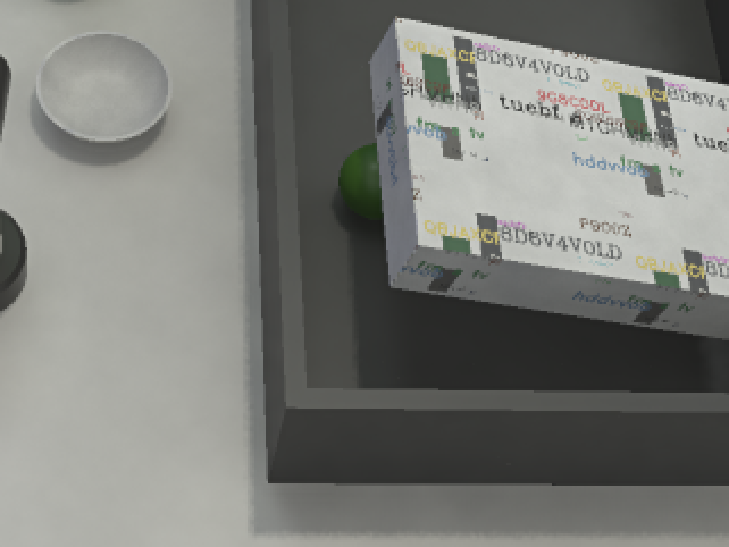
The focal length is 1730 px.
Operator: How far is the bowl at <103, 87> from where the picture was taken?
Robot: 1.34 m
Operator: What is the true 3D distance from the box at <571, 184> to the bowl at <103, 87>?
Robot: 0.38 m
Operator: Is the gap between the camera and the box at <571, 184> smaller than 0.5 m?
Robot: no
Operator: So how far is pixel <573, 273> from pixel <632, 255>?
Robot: 0.05 m
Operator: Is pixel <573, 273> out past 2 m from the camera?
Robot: no
